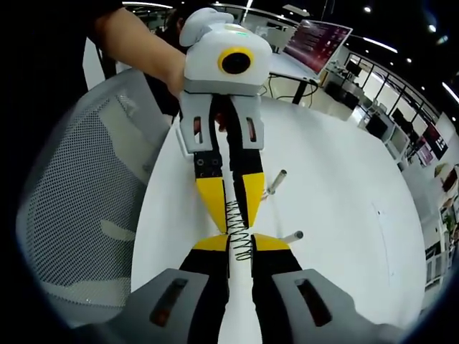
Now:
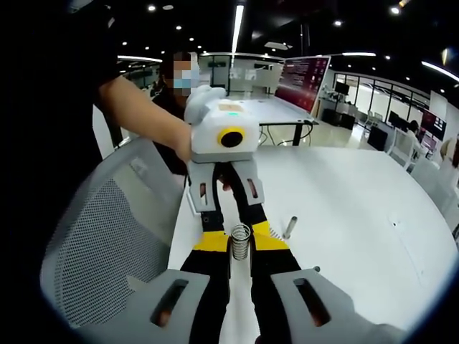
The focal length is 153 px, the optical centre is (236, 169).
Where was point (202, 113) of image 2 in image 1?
[202, 34]
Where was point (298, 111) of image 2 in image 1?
[305, 70]
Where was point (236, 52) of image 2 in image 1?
[251, 7]
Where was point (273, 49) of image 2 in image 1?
[291, 13]
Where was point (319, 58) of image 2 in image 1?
[339, 27]
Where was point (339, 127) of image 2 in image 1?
[341, 103]
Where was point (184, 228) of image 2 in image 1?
[166, 168]
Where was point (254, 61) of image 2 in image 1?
[268, 19]
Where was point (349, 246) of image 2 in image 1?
[333, 218]
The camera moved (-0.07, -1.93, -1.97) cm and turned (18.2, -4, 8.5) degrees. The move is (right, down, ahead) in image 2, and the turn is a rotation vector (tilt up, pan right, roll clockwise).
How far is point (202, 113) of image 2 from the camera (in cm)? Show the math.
Match in image 1: (202, 34)
Lens distortion: too large to triangulate
Estimated depth ≈ 14.8 cm
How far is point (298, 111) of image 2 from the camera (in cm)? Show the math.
Match in image 1: (305, 70)
Lens distortion: too large to triangulate
Estimated depth ≈ 50.5 cm
